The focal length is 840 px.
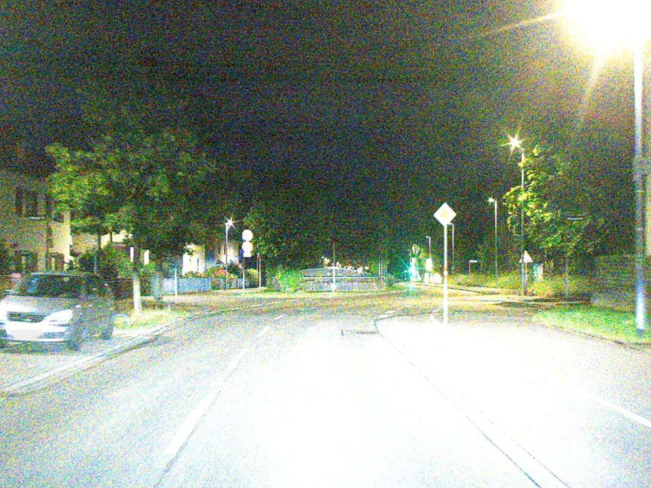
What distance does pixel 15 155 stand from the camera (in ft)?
140

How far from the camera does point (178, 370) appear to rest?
12.3 meters

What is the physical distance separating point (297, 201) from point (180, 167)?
28.3 metres

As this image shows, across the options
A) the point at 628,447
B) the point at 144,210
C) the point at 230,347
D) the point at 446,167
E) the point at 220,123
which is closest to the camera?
the point at 628,447

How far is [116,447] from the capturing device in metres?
6.99

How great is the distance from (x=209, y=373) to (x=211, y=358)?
2191 mm

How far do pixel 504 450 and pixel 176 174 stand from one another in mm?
19224

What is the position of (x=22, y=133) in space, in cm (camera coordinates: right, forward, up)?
(-1567, 4359, 545)

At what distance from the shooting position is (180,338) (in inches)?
736

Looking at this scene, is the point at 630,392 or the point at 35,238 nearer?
the point at 630,392

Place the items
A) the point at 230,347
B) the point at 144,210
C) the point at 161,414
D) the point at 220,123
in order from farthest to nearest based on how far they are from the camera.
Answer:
the point at 220,123 > the point at 144,210 > the point at 230,347 > the point at 161,414

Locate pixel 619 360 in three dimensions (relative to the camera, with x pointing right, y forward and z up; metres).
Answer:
(4.43, 12.61, -1.67)

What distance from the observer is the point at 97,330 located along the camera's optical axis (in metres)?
17.3

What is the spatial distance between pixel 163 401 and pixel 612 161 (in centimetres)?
3891

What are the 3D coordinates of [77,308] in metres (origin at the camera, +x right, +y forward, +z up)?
(-4.78, 16.18, -1.18)

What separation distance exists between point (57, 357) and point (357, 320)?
10.2 meters

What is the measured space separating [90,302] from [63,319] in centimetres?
126

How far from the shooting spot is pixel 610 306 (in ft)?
71.4

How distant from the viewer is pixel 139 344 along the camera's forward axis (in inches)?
691

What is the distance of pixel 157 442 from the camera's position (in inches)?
285

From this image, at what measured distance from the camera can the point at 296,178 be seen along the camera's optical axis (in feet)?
171

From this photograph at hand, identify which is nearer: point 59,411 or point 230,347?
point 59,411

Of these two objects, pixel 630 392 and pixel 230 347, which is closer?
pixel 630 392
